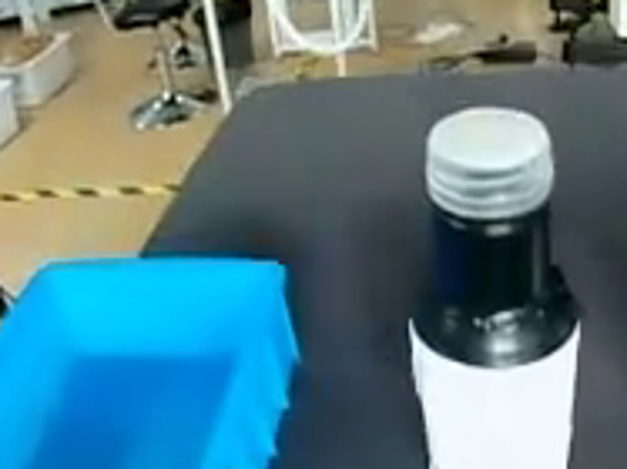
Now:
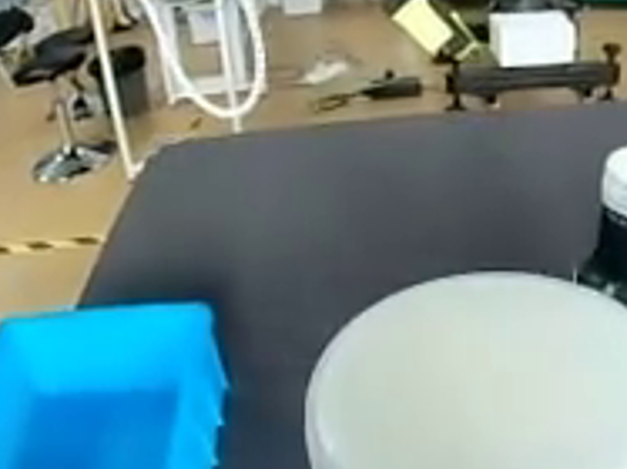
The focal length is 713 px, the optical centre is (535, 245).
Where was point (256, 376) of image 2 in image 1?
[331, 348]
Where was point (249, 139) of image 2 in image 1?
[348, 83]
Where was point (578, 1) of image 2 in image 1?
out of view
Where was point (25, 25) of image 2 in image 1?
out of view
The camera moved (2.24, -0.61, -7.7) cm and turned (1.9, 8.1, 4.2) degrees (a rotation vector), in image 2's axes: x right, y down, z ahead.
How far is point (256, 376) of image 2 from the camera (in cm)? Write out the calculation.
In image 1: (331, 348)
Lens distortion: too large to triangulate
Estimated depth ≈ 47.0 cm
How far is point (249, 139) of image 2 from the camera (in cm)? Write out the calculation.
In image 1: (348, 83)
Lens distortion: too large to triangulate
Estimated depth ≈ 78.1 cm
